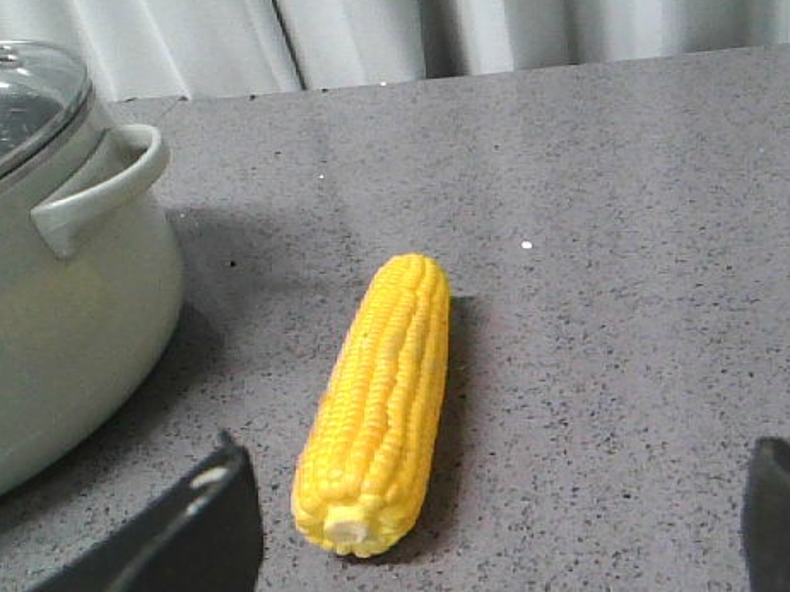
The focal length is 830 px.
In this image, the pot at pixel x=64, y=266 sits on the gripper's left.
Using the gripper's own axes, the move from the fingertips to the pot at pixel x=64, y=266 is 17.9 centimetres left, 5.0 centimetres down and 23.6 centimetres forward.
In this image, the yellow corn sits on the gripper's left.
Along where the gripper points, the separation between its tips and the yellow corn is 15.6 centimetres.
